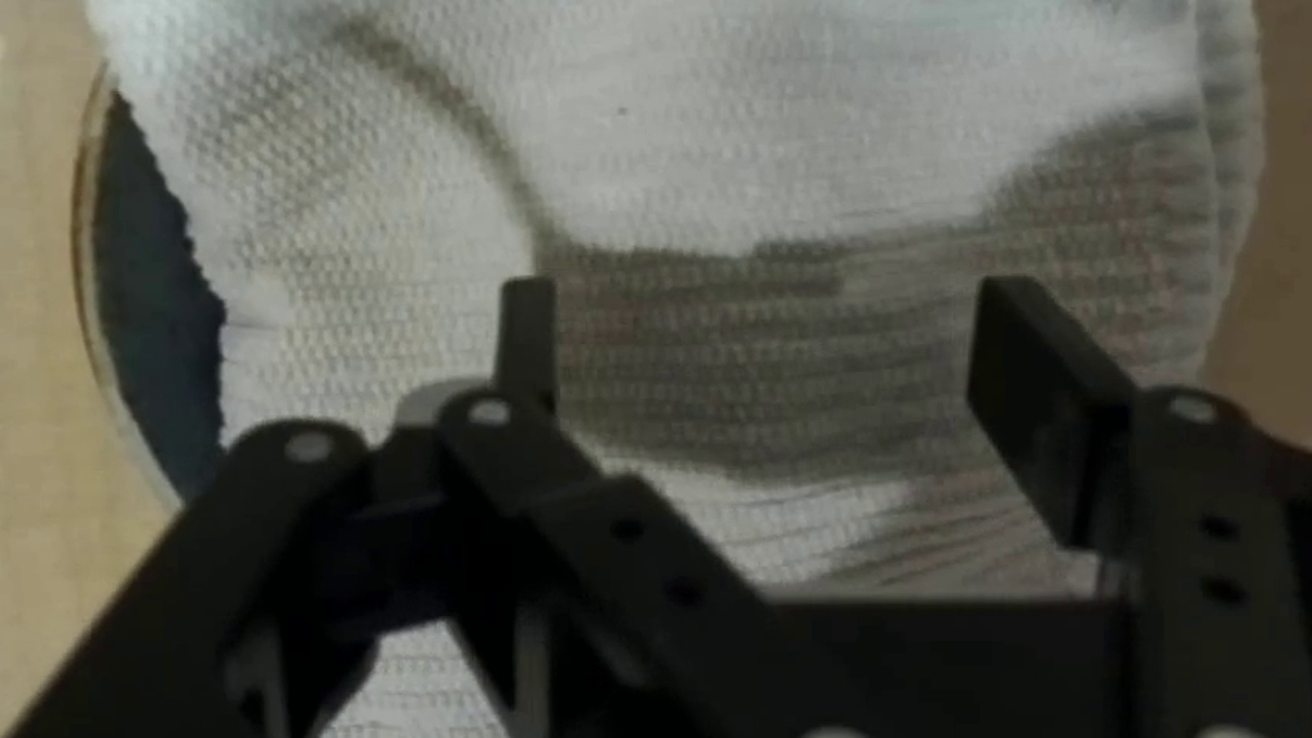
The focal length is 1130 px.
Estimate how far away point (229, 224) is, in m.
0.18
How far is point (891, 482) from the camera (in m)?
0.19
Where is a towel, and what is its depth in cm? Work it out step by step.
Location: (698, 62)
Opposite edges: (145, 134), (1258, 134)
Span in the image = 1258 - 145 = 1113 px
True span ≈ 17.5 cm
Depth = focal length × true span / span in the image = 1130 × 17.5 / 1113 = 17.8 cm
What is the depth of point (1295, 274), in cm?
26.5
